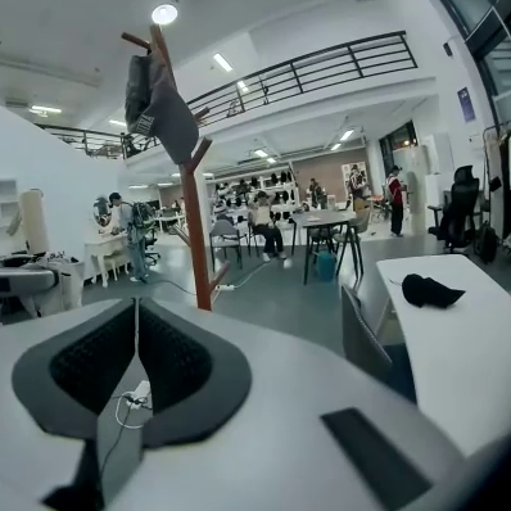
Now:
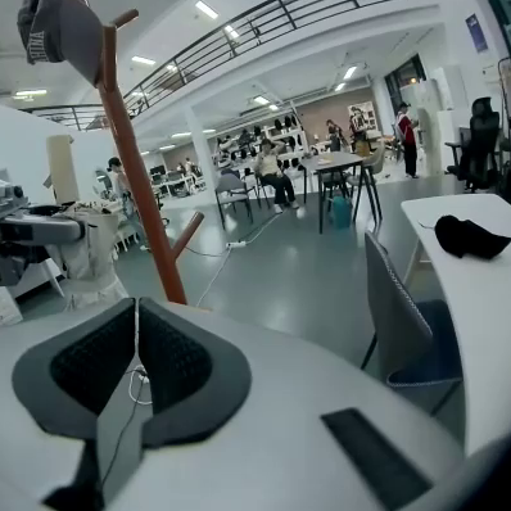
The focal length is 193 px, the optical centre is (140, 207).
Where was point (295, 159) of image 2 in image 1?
[287, 213]
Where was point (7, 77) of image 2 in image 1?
[26, 89]
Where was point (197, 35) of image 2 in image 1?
[211, 86]
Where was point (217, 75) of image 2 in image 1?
[225, 126]
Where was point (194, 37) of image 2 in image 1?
[208, 88]
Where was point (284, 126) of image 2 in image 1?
[279, 179]
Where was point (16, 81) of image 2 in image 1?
[34, 94]
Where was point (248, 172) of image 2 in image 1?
[241, 219]
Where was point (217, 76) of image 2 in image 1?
[225, 127]
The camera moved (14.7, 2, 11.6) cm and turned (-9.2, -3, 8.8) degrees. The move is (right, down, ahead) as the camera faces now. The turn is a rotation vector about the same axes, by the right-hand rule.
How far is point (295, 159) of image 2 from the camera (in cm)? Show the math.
Match in image 1: (287, 213)
Lens distortion: too large to triangulate
Estimated depth ≈ 338.7 cm
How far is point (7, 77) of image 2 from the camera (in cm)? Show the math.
Match in image 1: (26, 89)
Lens distortion: too large to triangulate
Estimated depth ≈ 493.9 cm
